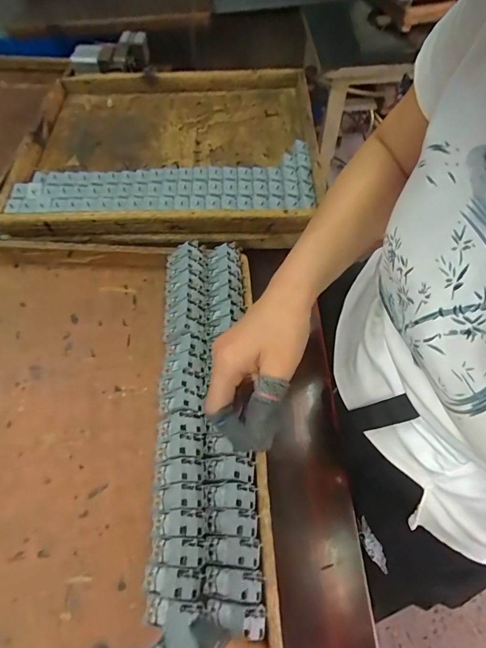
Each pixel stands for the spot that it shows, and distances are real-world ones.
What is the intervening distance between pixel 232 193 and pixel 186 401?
0.33 m

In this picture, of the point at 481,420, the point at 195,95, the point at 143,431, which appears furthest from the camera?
the point at 195,95

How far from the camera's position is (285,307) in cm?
29.9

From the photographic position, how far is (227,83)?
75.4cm

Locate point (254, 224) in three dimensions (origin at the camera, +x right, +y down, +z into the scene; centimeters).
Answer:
(1.7, -14.7, 55.3)

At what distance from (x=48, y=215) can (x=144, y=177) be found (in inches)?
6.08

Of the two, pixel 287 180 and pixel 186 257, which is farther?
pixel 287 180

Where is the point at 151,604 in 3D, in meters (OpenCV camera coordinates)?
(-0.084, 0.255, 0.331)

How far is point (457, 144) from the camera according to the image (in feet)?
0.75

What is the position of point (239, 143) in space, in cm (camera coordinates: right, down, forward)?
(-0.7, -31.7, 66.0)

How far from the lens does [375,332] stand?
38.1 cm

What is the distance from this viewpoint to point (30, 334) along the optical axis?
472 mm

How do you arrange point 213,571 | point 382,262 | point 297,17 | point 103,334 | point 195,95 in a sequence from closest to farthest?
point 382,262, point 213,571, point 103,334, point 195,95, point 297,17

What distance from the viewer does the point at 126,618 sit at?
340 mm

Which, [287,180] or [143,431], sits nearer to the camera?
[143,431]

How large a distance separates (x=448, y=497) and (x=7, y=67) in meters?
1.07

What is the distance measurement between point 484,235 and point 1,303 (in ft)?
1.73

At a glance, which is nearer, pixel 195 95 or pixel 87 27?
pixel 195 95

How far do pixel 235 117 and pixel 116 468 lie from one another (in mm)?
636

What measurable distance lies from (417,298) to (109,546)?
37.3 cm

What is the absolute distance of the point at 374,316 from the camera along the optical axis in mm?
392

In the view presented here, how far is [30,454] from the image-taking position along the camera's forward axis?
40.2 cm

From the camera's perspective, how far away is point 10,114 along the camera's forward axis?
0.80m
